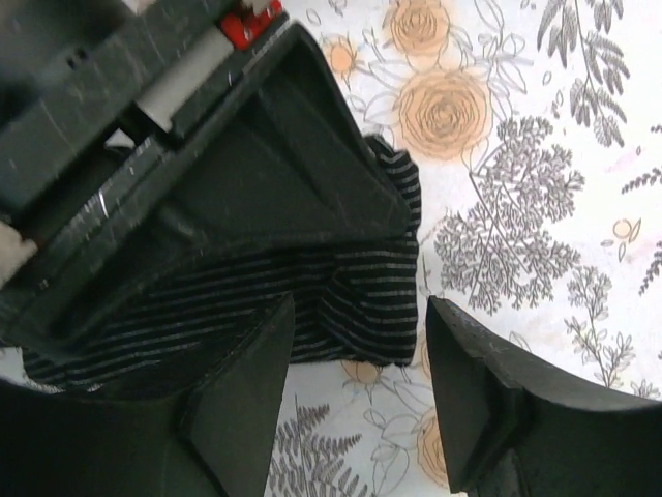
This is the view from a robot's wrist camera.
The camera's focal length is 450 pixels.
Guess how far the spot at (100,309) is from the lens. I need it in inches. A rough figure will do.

4 inches

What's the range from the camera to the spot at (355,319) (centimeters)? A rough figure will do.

18 centimeters

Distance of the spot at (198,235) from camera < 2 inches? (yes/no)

No

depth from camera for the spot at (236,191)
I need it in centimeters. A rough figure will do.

12 centimeters

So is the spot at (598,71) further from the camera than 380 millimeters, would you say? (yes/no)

No

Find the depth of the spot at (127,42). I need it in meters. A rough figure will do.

0.09 meters

